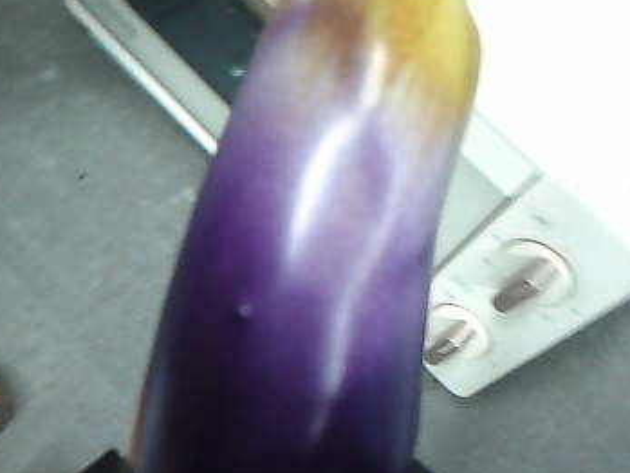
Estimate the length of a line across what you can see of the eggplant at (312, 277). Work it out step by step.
Real size ~ 3.0 cm
Edge pixels: (179, 258), (429, 294)
Size in pixels = sqrt((429 - 179)**2 + (294 - 258)**2) = 253 px
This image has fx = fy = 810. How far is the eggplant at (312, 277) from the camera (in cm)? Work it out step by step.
Depth = focal length * real size / size in pixels = 810 * 3.0 / 253 = 9.6 cm
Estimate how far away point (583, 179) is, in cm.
33.7
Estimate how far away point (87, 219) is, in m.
0.502
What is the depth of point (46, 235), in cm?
49.0
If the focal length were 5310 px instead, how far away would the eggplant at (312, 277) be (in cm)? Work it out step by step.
Depth = focal length * real size / size in pixels = 5310 * 3.0 / 253 = 63.0 cm
